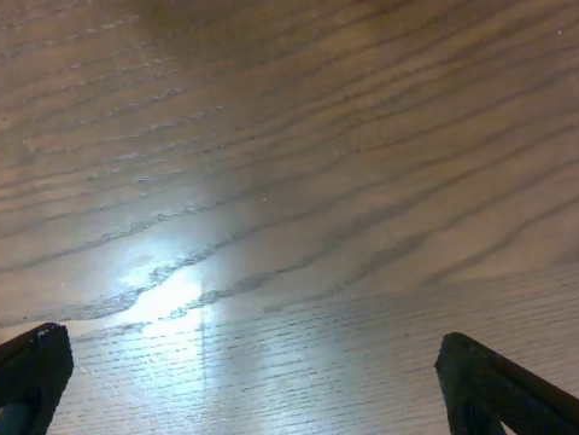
(1) How far into the scene is the surface at [491, 161], counting from the camera? Reply in plain English.
Solution: From the lens, the surface at [491, 161] is about 0.183 metres away.
(2) How far into the scene is the surface at [240, 213], counting from the camera? Reply in plain English.
Solution: From the lens, the surface at [240, 213] is about 0.182 metres away.
(3) How far into the scene is the surface at [362, 177], counting from the camera? Reply in plain English.
Solution: From the lens, the surface at [362, 177] is about 0.181 metres away.
(4) How far into the scene is the surface at [66, 21], counting from the camera? Reply in plain English.
Solution: From the lens, the surface at [66, 21] is about 0.147 metres away.
(5) How far into the scene is the surface at [194, 276], counting from the camera? Reply in plain English.
Solution: From the lens, the surface at [194, 276] is about 0.191 metres away.
(6) How far into the scene is the surface at [21, 28], counting from the camera? Reply in plain English.
Solution: From the lens, the surface at [21, 28] is about 0.146 metres away.
(7) Tell me how far into the scene the surface at [211, 86] sits, measured from the camera. Reply in plain English.
Solution: The distance between the lens and the surface at [211, 86] is 0.161 metres.
